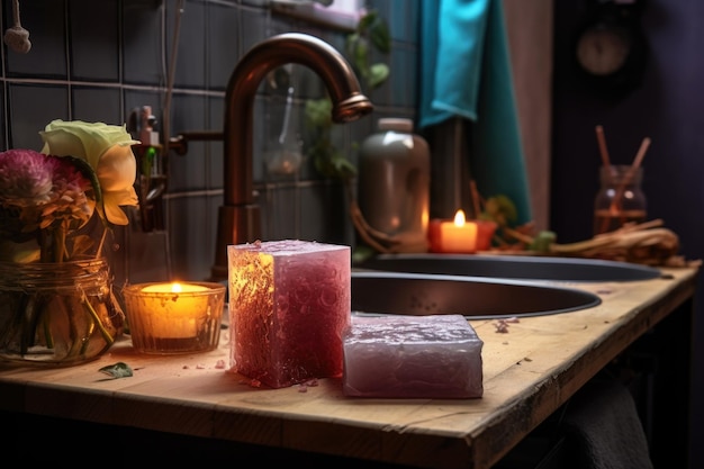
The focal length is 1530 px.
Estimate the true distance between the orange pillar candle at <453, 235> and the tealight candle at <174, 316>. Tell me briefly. Estimated: 0.62 m.
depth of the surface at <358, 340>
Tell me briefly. Somewhere near 1.13 m.
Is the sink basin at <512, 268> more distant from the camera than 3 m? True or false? False
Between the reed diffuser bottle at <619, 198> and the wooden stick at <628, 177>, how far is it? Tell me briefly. roughly 0.03 m
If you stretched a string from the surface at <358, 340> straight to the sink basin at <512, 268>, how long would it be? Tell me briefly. About 0.65 m apart.
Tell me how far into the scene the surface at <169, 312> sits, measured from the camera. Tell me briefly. 1.22 m, roughly.
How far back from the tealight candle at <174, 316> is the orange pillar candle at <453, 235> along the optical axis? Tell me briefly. 0.56 m farther.
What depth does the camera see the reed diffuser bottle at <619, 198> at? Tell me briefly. Approximately 1.91 m.
